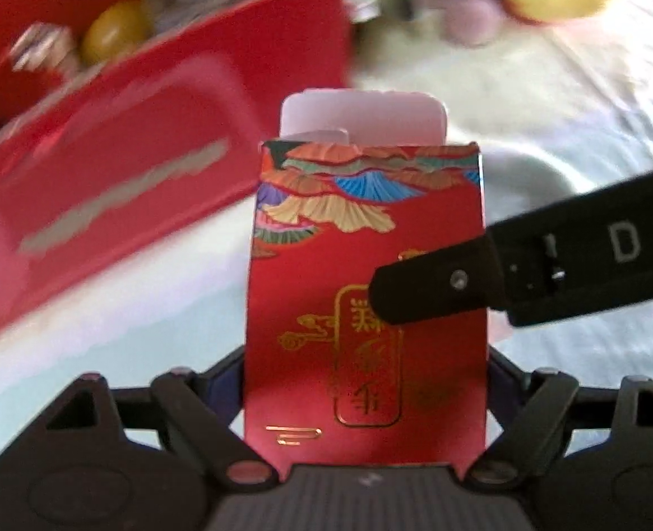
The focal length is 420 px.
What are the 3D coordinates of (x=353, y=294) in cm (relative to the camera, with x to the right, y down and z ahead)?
(0.8, 0.9, 13.0)

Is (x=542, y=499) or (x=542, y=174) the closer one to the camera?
(x=542, y=499)

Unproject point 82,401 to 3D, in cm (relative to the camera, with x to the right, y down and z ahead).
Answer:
(-5.7, 3.2, 8.1)

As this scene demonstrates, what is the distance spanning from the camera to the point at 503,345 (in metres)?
0.208

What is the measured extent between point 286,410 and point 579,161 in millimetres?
240

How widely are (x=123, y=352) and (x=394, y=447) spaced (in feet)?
0.562

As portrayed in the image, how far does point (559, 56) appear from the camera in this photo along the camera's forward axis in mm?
263

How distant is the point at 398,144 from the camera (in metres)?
0.149

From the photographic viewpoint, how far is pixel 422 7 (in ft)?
0.924

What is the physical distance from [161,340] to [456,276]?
7.06 inches

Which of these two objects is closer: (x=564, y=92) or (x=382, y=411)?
(x=382, y=411)

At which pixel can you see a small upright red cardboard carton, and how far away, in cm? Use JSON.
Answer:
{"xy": [365, 302], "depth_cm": 12.9}

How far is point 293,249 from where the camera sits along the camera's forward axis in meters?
0.133

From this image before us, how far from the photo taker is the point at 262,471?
63mm

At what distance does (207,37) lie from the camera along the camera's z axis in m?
0.130

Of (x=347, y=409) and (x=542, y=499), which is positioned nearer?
(x=542, y=499)

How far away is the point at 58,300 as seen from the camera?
0.763ft

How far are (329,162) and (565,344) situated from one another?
0.554 ft
